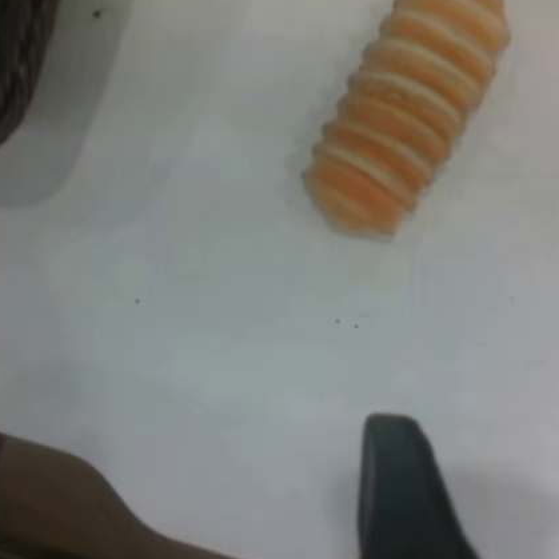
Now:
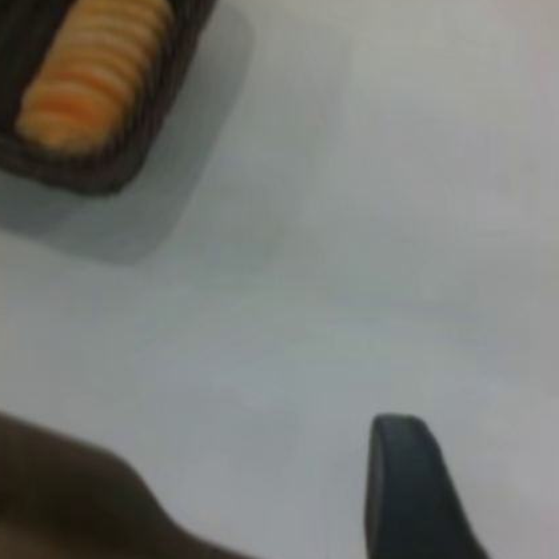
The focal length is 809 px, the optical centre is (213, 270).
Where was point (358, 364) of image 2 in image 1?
[328, 349]
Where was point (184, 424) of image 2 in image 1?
[150, 423]
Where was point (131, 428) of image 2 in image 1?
[95, 431]
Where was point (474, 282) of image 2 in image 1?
[450, 249]
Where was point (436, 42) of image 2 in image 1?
out of view
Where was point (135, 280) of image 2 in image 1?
[88, 269]
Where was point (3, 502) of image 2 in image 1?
hidden
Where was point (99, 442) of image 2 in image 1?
[63, 446]
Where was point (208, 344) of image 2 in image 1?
[170, 336]
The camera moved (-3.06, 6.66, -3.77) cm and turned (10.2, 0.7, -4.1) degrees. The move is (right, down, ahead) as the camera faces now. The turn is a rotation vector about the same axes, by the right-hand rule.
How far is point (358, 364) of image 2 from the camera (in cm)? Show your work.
Match in image 1: (328, 349)
Lens distortion: small
With the camera's turn undone = (328, 349) rotated by (-10.2, -0.7, 4.1) degrees = (310, 506)
Shift in y = 506 - 364 = 142 px
Pixels from centre = 506 - 270 = 236 px
Depth = (focal length · move down - pixels from centre · move ahead) / shift = (809 · 6.66 - 236 · (-3.77)) / 142 = (5387.94 - (-889.72)) / 142 = 6277.66 / 142 = 44.2 cm
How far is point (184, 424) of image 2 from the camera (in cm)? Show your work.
Match in image 1: (150, 423)
Lens distortion: small
With the camera's turn undone = (150, 423) rotated by (-10.2, -0.7, 4.1) degrees = (120, 574)
Shift in y = 574 - 424 = 150 px
Pixels from centre = 574 - 270 = 304 px
Depth = (focal length · move down - pixels from centre · move ahead) / shift = (809 · 6.66 - 304 · (-3.77)) / 150 = (5387.94 - (-1146.08)) / 150 = 6534.02 / 150 = 43.6 cm
